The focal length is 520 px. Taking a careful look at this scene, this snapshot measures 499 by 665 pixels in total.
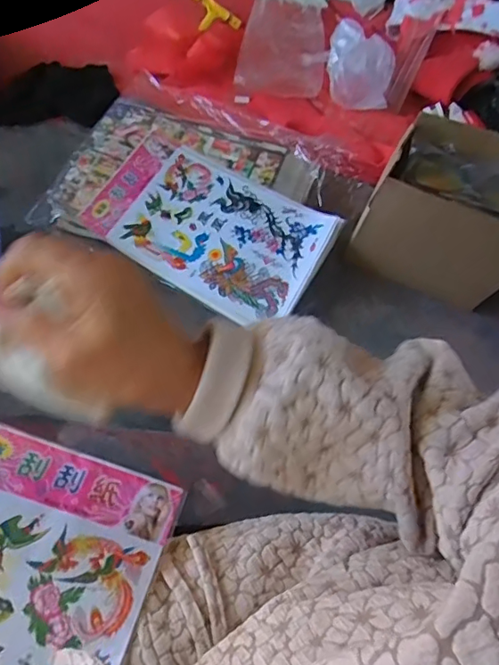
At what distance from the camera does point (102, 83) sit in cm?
74.2

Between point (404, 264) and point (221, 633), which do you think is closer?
point (221, 633)

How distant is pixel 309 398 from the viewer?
0.852ft

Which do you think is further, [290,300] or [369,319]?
[369,319]

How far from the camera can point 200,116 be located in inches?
29.82

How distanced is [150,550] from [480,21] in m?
0.81

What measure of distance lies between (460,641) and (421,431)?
14.6 cm

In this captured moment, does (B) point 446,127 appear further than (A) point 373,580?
Yes

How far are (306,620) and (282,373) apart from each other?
4.74 inches

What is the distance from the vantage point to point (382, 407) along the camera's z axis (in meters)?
0.27

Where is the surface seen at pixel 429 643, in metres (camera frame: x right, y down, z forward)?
(0.049, 0.086, 0.142)

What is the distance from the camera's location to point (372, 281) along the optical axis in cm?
68.8

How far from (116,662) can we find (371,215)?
19.03 inches

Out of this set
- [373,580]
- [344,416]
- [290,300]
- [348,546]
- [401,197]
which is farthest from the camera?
[290,300]

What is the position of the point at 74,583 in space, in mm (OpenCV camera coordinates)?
(-107, 153, 315)

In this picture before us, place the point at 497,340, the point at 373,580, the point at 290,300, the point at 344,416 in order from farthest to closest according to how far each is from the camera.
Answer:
the point at 497,340
the point at 290,300
the point at 373,580
the point at 344,416

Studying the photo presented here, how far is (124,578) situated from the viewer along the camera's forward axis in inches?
12.69

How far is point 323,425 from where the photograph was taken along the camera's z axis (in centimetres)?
26.4

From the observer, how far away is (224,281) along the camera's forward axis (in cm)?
62.9

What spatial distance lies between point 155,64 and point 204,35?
0.274 feet

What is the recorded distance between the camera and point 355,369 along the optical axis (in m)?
0.30

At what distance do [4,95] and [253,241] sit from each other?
0.43m

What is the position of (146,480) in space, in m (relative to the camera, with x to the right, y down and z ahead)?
(-0.073, 0.105, 0.366)
